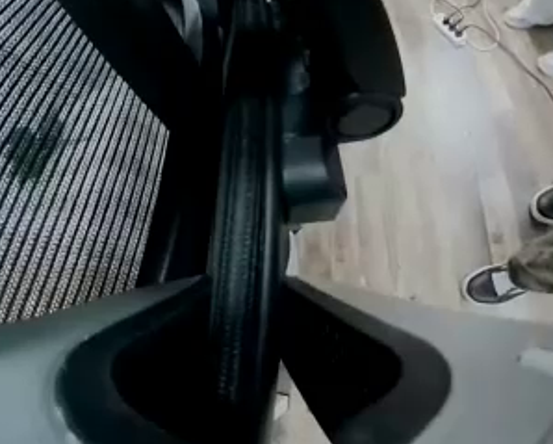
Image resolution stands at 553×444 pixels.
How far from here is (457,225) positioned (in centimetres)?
78.3

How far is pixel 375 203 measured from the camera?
91.2cm

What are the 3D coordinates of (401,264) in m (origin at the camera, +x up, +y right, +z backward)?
(-0.140, 0.377, -0.846)

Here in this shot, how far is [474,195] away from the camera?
2.521ft

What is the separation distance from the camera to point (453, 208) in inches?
31.29

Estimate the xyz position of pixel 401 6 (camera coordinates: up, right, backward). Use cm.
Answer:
(90.5, 58.6, -94.7)

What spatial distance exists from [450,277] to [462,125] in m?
0.480

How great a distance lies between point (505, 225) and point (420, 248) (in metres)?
0.257

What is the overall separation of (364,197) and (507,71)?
68.0 centimetres

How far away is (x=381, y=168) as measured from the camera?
3.011 ft

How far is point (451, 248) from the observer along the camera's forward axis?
78.3cm

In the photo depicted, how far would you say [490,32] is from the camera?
76.2 cm

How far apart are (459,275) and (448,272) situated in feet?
0.109

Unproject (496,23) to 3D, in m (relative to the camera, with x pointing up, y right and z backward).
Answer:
(0.686, 0.875, -0.750)

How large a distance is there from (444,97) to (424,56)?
0.657ft

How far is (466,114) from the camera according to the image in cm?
79.8

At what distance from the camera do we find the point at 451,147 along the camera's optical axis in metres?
0.815
